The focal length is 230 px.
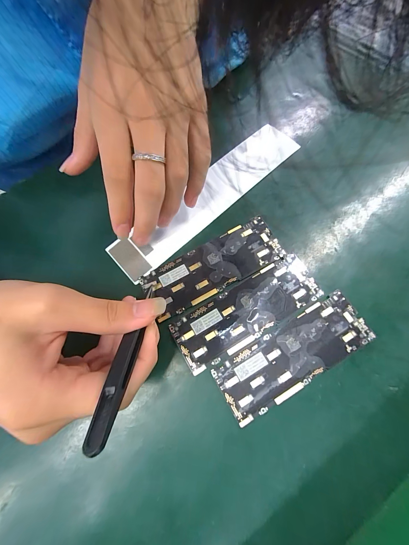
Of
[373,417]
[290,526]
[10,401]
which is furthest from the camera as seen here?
[373,417]

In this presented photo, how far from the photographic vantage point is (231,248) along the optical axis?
0.208 meters

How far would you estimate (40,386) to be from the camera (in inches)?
4.33

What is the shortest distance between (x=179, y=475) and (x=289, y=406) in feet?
0.297

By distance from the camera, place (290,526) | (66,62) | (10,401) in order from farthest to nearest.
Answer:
(66,62), (290,526), (10,401)

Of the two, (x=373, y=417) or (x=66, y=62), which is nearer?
(x=373, y=417)

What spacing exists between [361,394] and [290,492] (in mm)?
83

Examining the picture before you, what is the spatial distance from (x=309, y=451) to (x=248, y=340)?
0.083m

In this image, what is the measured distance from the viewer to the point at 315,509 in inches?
5.90

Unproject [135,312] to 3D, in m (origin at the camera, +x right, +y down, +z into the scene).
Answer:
(-0.043, 0.026, 0.147)

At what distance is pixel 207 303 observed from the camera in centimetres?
19.5

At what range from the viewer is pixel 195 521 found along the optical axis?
151mm

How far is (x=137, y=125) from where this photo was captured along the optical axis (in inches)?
5.84

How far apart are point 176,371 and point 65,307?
0.093 metres

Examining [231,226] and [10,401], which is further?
[231,226]

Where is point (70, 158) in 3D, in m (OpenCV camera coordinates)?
(-0.103, -0.088, 0.179)

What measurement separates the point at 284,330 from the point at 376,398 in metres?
0.078

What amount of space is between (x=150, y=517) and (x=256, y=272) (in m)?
0.186

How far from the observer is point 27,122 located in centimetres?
20.0

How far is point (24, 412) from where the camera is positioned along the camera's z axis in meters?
0.106

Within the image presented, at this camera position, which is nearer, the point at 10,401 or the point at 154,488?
the point at 10,401

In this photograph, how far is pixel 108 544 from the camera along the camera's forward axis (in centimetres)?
14.8

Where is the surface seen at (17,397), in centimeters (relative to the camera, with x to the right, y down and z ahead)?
(-8.5, 5.7, 10.6)
